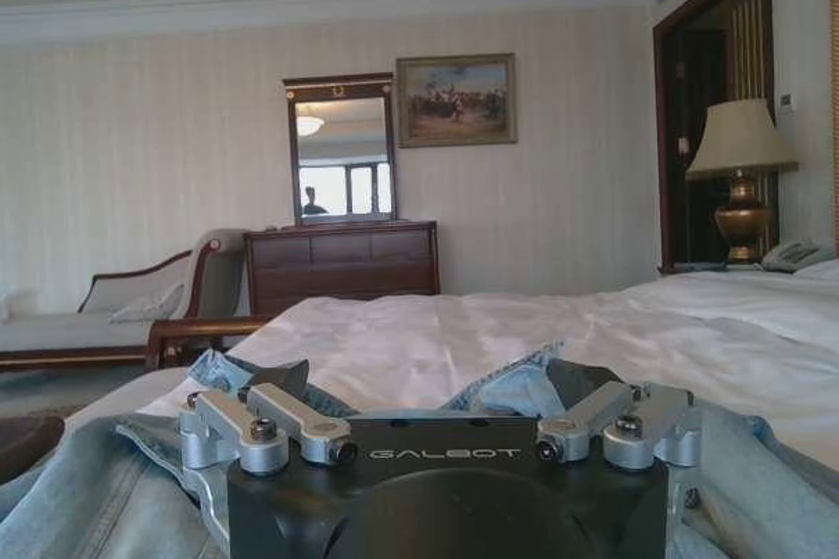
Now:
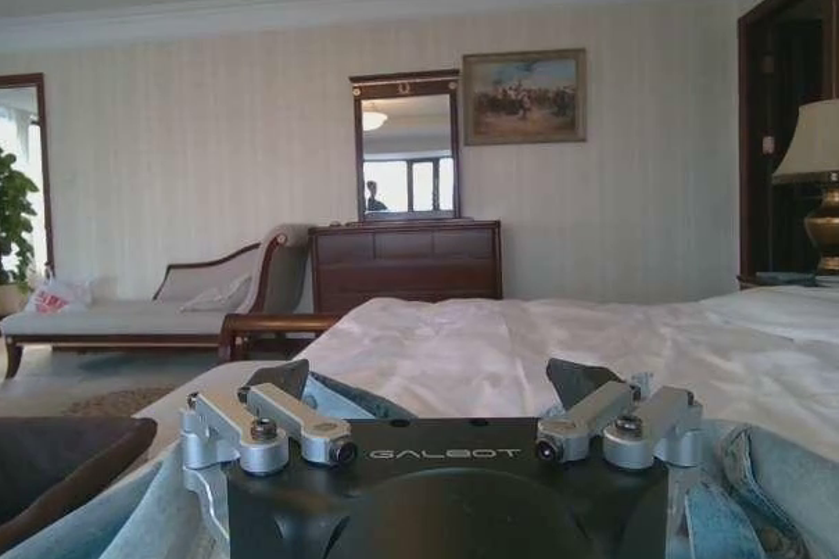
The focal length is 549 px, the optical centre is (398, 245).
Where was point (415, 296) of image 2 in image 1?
[352, 296]
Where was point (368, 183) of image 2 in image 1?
[306, 189]
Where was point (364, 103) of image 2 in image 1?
[298, 106]
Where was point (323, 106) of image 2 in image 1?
[256, 109]
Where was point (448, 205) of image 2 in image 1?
[386, 208]
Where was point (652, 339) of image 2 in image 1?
[576, 324]
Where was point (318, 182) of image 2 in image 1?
[252, 186]
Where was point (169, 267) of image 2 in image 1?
[95, 277]
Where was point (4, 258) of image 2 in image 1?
out of view
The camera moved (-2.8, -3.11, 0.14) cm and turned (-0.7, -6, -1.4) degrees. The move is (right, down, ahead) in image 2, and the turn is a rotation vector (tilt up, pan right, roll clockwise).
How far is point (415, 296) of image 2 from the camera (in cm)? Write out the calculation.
Same point in image 1: (352, 296)
Lens distortion: small
With the camera's turn undone = (352, 296) rotated by (0.7, 6, 1.4) degrees = (408, 289)
Parallax in x = 408 - 415 = -7 px, too small to triangulate
Depth by eye ~ 330.2 cm
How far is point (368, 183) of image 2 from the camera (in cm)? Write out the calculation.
Same point in image 1: (306, 189)
Lens distortion: small
With the camera's turn undone = (306, 189) rotated by (0.7, 6, 1.4) degrees = (366, 181)
Parallax in x = 366 - 368 = -2 px, too small to triangulate
Depth by eye ~ 376.8 cm
